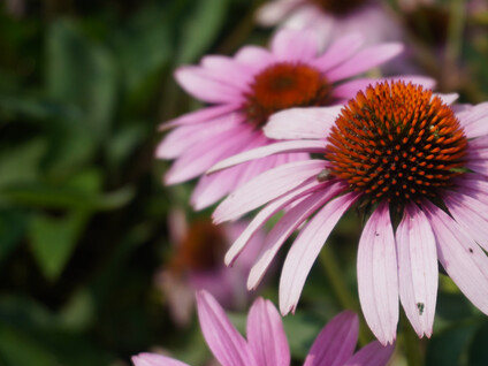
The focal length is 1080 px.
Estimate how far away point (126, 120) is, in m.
0.573
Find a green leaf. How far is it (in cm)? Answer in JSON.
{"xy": [54, 241], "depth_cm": 48.1}
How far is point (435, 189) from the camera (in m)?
0.277
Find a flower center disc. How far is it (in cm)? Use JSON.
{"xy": [396, 143], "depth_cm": 28.1}
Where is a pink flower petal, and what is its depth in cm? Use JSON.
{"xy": [379, 275], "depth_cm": 25.3}
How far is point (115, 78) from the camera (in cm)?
56.2
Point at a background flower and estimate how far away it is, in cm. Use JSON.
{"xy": [258, 101], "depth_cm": 31.7}
